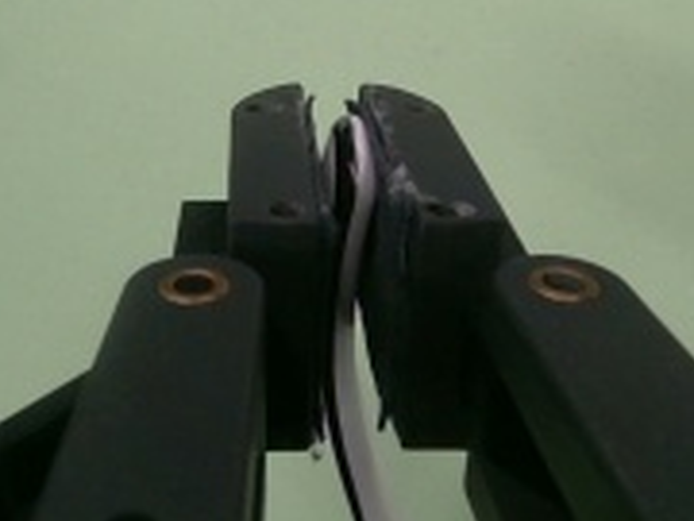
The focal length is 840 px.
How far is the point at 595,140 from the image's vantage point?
0.610ft

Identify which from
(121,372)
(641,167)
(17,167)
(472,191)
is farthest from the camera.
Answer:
(17,167)

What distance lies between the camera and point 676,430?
6.2 cm

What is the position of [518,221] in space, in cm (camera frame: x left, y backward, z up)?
(-3.7, -18.7, 0.9)

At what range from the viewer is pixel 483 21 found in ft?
0.680

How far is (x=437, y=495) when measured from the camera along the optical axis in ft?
0.583

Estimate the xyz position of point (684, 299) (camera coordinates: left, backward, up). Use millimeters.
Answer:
(-65, -169, -7)

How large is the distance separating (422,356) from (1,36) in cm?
26.4

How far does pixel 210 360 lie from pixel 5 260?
0.694 feet

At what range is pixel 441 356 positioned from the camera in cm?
8.5

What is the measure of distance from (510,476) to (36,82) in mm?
244

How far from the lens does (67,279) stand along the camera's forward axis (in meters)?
0.241

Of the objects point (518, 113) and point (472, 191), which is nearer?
point (472, 191)

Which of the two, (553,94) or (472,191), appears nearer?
(472,191)

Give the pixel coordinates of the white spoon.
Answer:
(348, 356)

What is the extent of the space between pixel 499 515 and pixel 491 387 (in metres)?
0.012

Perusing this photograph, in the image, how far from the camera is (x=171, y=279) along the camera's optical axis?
0.077m

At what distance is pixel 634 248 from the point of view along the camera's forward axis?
17.5 cm
